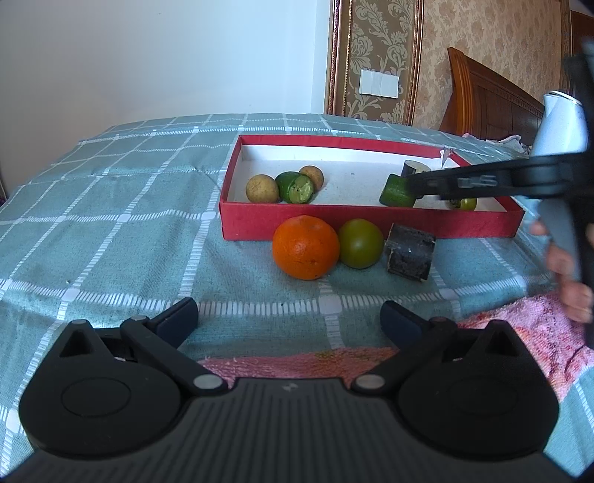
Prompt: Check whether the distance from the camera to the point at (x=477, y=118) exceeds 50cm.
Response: Yep

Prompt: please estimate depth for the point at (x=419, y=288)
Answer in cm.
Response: 17.5cm

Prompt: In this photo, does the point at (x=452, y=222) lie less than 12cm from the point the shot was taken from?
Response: Nope

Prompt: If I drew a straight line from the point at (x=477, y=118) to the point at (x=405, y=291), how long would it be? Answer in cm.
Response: 126.6cm

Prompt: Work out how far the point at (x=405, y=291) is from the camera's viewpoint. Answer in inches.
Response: 6.8in

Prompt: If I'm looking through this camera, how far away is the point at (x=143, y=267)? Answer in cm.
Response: 17.9cm

